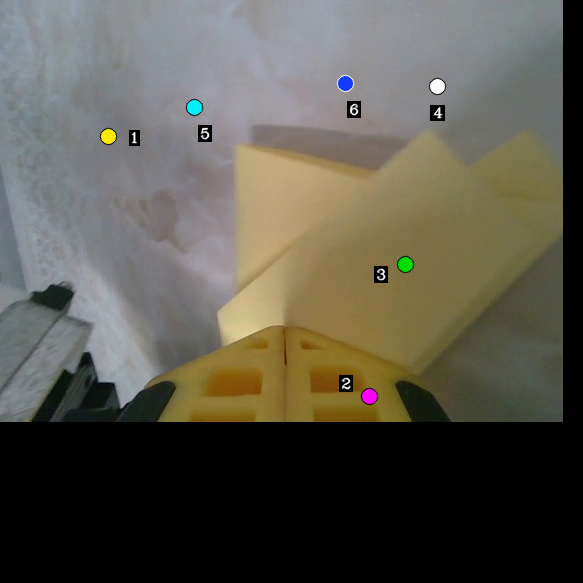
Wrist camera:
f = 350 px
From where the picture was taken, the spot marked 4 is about 6.7 cm away.
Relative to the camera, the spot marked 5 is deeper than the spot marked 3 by 5.8 cm.
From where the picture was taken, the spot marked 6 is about 8.1 cm away.
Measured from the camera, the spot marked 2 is 6.0 cm away.
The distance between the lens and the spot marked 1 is 19.1 cm.
